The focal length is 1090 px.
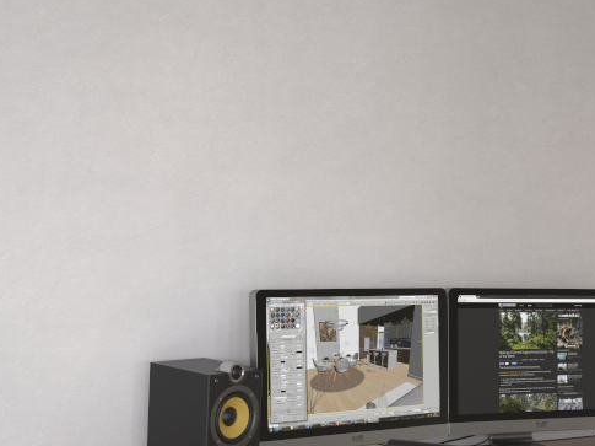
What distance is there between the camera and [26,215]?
111 inches

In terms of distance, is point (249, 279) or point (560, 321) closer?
point (249, 279)

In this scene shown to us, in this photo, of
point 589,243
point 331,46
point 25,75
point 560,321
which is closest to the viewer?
point 25,75

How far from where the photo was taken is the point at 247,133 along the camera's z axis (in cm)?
315

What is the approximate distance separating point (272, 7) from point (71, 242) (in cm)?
90

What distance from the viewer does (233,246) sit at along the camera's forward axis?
3139mm

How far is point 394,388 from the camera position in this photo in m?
3.27

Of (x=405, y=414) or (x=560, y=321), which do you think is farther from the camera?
(x=560, y=321)

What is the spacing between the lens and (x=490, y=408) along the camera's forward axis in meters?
3.47

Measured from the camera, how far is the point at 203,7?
306cm

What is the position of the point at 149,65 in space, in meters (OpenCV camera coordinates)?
(-0.41, -0.43, 2.98)

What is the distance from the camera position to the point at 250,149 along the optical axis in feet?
10.4

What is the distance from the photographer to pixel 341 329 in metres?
3.17

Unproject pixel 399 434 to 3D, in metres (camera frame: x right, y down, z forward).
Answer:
(0.31, 0.63, 3.27)

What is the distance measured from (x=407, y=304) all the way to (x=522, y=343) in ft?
1.52

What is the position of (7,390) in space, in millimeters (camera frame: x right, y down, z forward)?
(-763, 439, 2803)

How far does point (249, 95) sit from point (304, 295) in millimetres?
595

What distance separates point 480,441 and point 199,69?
5.15 feet

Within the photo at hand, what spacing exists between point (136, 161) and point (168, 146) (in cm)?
11

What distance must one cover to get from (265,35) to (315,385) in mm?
1014

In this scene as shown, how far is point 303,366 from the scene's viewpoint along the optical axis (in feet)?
10.1

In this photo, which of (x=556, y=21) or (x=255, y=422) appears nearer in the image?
(x=255, y=422)

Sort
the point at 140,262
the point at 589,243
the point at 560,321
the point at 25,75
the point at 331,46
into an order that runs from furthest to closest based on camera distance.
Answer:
the point at 589,243 → the point at 560,321 → the point at 331,46 → the point at 140,262 → the point at 25,75
